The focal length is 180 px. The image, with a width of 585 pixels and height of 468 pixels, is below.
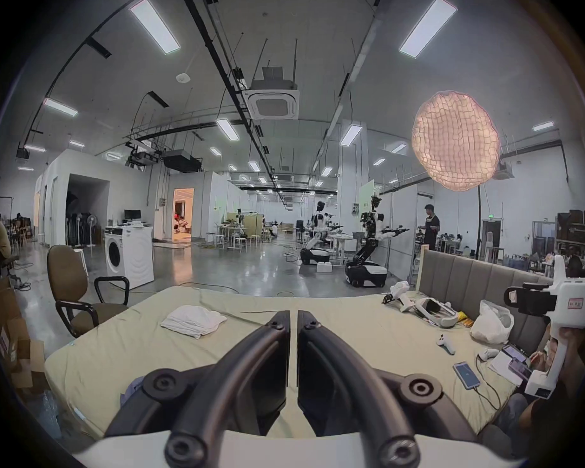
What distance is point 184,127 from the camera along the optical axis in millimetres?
4116

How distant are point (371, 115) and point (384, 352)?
23.319ft

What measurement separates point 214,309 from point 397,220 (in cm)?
350.5

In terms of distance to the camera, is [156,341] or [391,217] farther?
[391,217]

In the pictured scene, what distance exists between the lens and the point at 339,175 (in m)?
6.272

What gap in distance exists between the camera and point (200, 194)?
6.710 metres

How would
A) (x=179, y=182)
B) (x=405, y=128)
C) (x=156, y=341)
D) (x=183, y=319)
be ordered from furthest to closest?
(x=179, y=182) > (x=405, y=128) > (x=183, y=319) > (x=156, y=341)

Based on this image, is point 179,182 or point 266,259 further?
point 179,182

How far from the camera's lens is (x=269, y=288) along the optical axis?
2603 mm

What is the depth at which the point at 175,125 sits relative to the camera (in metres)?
5.551

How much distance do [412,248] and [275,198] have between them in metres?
6.346

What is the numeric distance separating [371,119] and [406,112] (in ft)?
4.696

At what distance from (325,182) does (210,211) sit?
5.283 m

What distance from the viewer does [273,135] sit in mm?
7404

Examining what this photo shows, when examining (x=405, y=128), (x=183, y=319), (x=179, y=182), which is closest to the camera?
(x=183, y=319)

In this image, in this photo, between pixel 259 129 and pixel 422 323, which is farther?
pixel 259 129

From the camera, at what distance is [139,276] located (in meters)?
1.876

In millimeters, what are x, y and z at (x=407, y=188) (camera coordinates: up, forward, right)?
(857, 2847, 2131)

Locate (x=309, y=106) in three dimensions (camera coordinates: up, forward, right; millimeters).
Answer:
(4427, 5234, 580)

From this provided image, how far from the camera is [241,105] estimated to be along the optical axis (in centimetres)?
364.6

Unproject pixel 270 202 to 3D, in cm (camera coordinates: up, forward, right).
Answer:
(142.4, 794.9, -97.5)

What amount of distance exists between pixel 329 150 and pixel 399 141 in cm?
327.4

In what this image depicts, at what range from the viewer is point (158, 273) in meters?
2.621
